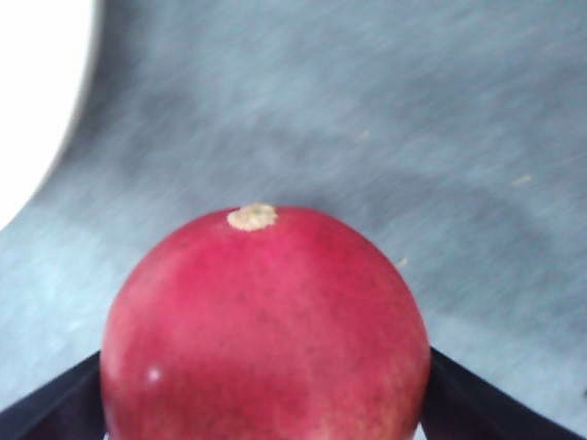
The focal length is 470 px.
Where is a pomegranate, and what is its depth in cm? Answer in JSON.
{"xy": [266, 352], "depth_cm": 8.1}
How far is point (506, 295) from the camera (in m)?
0.139
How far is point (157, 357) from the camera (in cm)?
8.5
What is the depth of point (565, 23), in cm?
11.7
